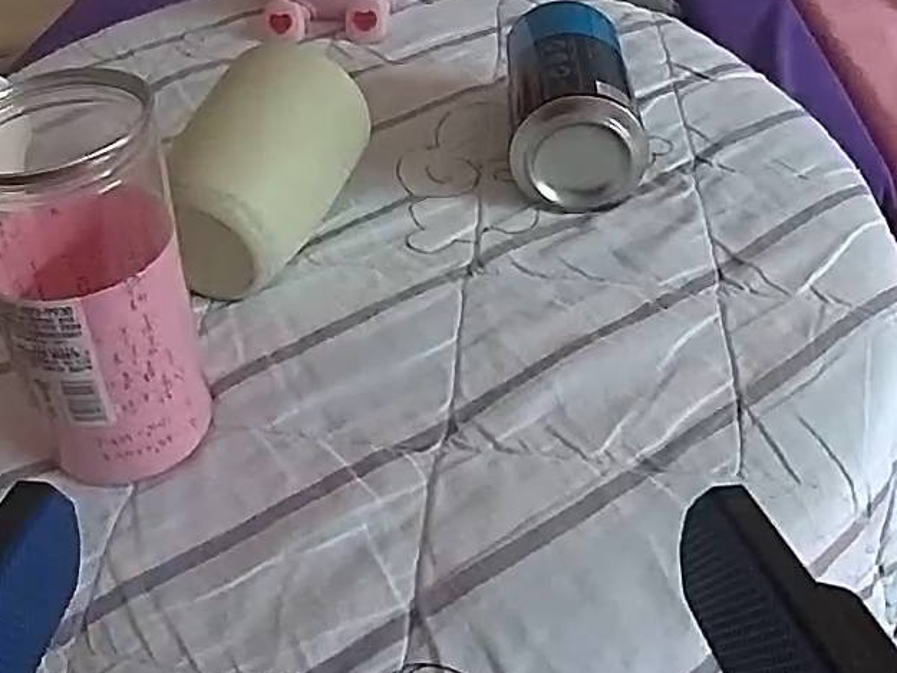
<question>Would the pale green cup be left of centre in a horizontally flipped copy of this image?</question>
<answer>no</answer>
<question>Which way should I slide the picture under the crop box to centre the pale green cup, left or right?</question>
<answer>right</answer>
